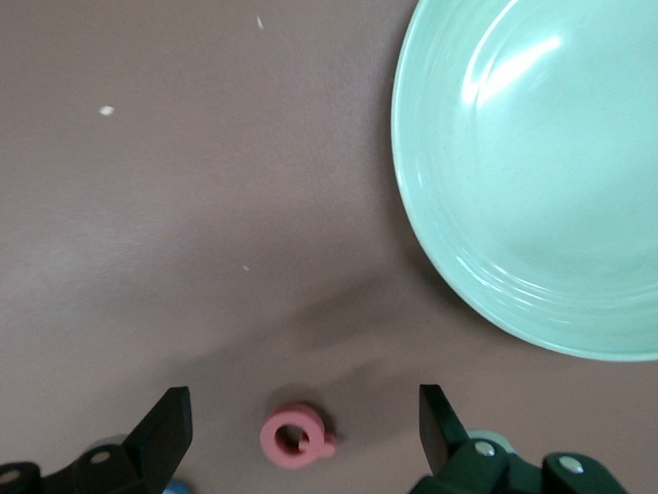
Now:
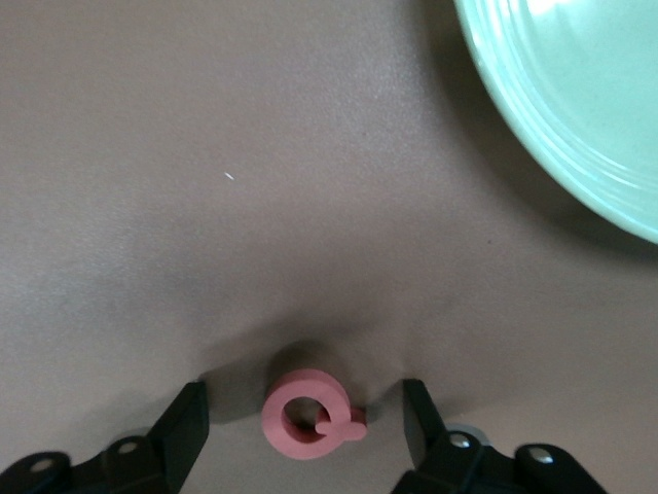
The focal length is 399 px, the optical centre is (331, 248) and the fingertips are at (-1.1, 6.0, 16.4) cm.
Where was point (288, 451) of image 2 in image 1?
[277, 460]
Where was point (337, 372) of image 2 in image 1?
[317, 407]
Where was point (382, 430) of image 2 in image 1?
[347, 450]
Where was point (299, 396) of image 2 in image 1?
[288, 422]
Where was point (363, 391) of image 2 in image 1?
[334, 421]
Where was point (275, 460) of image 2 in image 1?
[267, 466]
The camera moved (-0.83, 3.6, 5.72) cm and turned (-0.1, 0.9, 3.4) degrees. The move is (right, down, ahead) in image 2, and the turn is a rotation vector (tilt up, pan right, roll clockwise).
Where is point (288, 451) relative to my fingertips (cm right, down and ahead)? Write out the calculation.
Match in image 1: (277, 460)
Lens distortion: small, but there's too little parallax to triangulate reliably
Estimated depth: about 14.9 cm
Right of the camera = (x - centre x) * depth / focal length = (288 - 331) * 14.9 / 399 = -1.6 cm
Down from the camera = (y - centre y) * depth / focal length = (451 - 248) * 14.9 / 399 = 7.6 cm
Offset = (right, down, depth) - fingertips = (-1.6, 7.6, 14.9) - (-1.1, 6.0, 16.4) = (-0.5, 1.6, -1.5) cm
Is that point where the fingertips would close? maybe
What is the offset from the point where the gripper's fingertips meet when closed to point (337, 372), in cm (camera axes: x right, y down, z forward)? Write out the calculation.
Match in image 1: (317, 407)
Lens distortion: small
Corrected for the turn = (317, 407) rotated by (0.1, -0.9, -3.4) degrees = (320, 407)
Parallax in y = 407 - 372 = 35 px
Pixels from centre = 407 - 248 = 159 px
Depth = (focal length * move down - pixels from centre * move ahead) / parallax = (399 * 3.6 - 159 * 5.72) / 35 = (1436.4 - 909.48) / 35 = 526.92 / 35 = 15.1 cm
Right of the camera = (x - centre x) * depth / focal length = (337 - 331) * 15.1 / 399 = 0.2 cm
Down from the camera = (y - centre y) * depth / focal length = (372 - 248) * 15.1 / 399 = 4.7 cm
Offset = (right, down, depth) - fingertips = (0.2, 4.7, 15.1) - (-1.1, 6.0, 16.4) = (1.3, -1.3, -1.3) cm
Is that point where the fingertips would close? maybe
